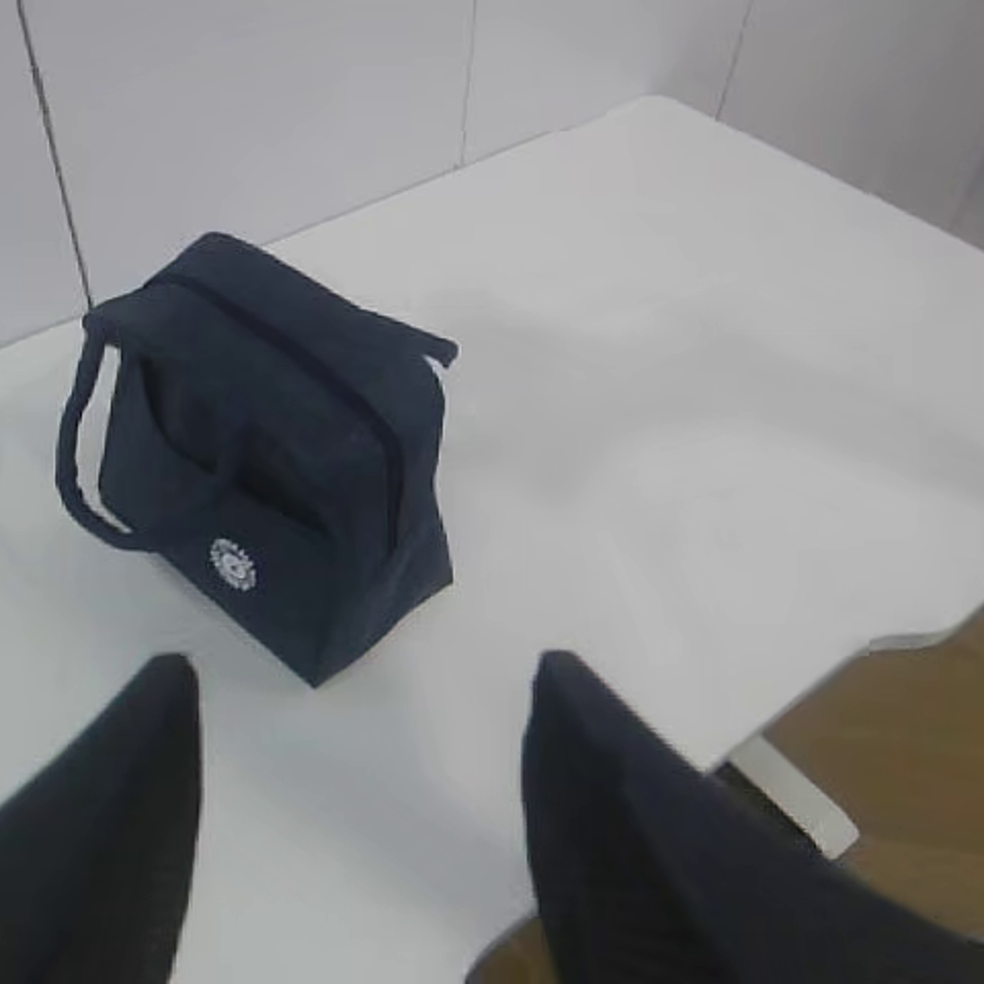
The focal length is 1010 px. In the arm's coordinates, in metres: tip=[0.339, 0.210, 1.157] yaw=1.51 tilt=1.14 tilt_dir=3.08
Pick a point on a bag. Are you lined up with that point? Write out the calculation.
Bag: pixel (273, 449)
Going straight down, the gripper lands: below the image
Offset right in the image ≈ -0.039 m
Offset up in the image ≈ 0.283 m
Image right, in the arm's axes = (cos(yaw), sin(yaw)) = (cos(1.51), sin(1.51)) = (0.061, 0.998)
Image up, in the arm's axes = (-sin(yaw), cos(yaw)) = (-0.998, 0.061)
Move = offset right × image right + offset up × image up = -0.039 × (0.061, 0.998) + 0.283 × (-0.998, 0.061) = (-0.285, -0.022) m
Goal = tip + move = (0.339, 0.210) + (-0.285, -0.022) = (0.054, 0.188) m
Length of the move = √((-0.285)² + (-0.022)²) = 0.286 m
Lined up (within 0.02 m)? 0.286 ≥ 0.02, so no
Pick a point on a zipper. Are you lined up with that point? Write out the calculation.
Zipper: pixel (247, 318)
Going straight down, the gripper lands: below the image
Offset right in the image ≈ -0.057 m
Offset up in the image ≈ 0.358 m
Image right, in the arm's axes = (cos(yaw), sin(yaw)) = (cos(1.51), sin(1.51)) = (0.061, 0.998)
Image up, in the arm's axes = (-sin(yaw), cos(yaw)) = (-0.998, 0.061)
Move = offset right × image right + offset up × image up = -0.057 × (0.061, 0.998) + 0.358 × (-0.998, 0.061) = (-0.361, -0.035) m
Goal = tip + move = (0.339, 0.210) + (-0.361, -0.035) = (-0.022, 0.175) m
Length of the move = √((-0.361)² + (-0.035)²) = 0.363 m
Lined up (within 0.02 m)? 0.363 ≥ 0.02, so no
